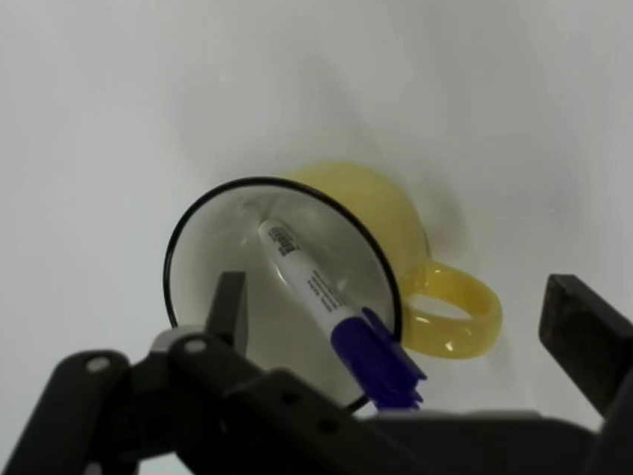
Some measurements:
depth reading for the marker at (321, 293): 22 cm
nearest to cam (point (381, 266)|point (578, 237)): Point (381, 266)
point (330, 414) observed depth: 9 cm
depth of point (564, 256): 25 cm
